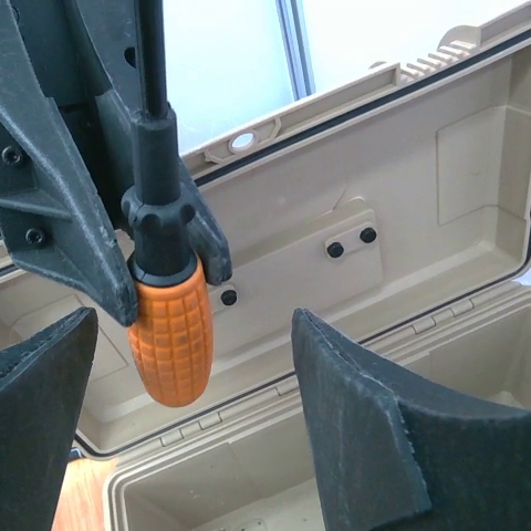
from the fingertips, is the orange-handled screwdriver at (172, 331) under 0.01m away no
